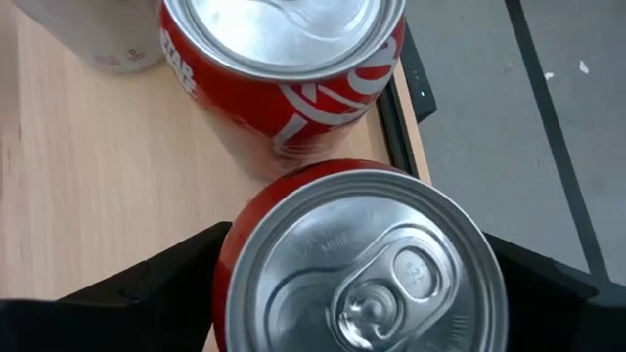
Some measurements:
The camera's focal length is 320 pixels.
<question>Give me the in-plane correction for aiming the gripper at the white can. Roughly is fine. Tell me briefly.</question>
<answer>Adjust 4 in left and 3 in up.</answer>
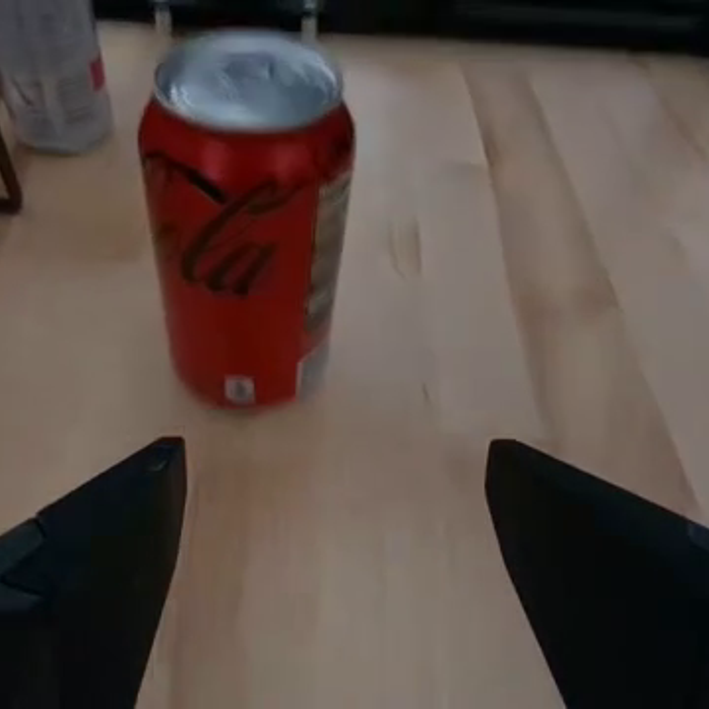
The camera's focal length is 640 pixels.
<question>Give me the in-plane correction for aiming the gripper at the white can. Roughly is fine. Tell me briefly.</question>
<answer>Adjust 5 in left and 4 in up.</answer>
